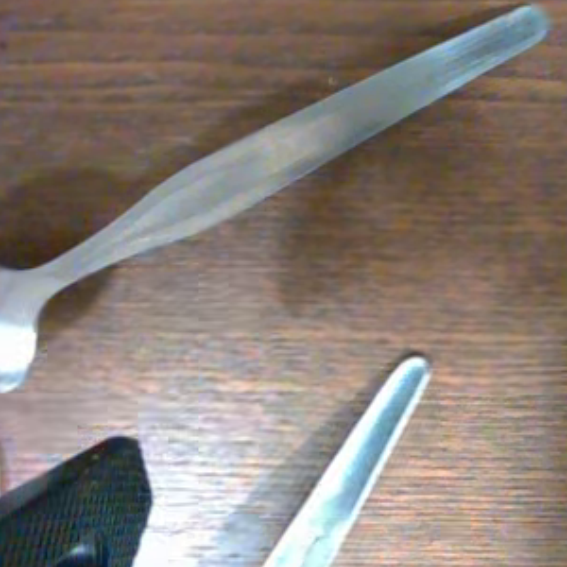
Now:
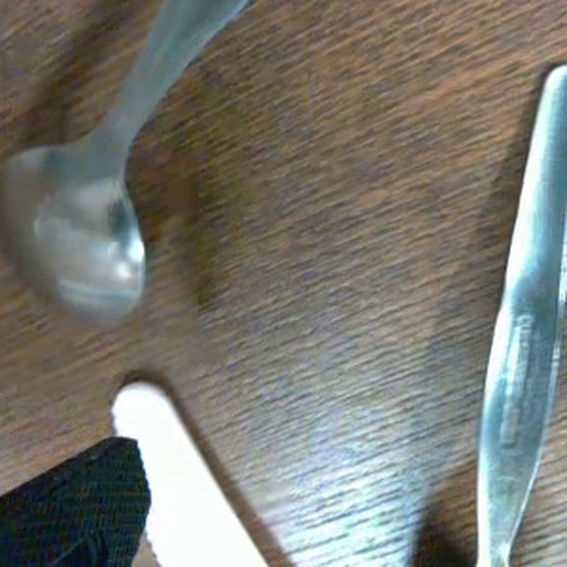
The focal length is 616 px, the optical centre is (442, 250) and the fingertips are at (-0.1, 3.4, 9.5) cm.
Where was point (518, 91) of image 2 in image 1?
[379, 359]
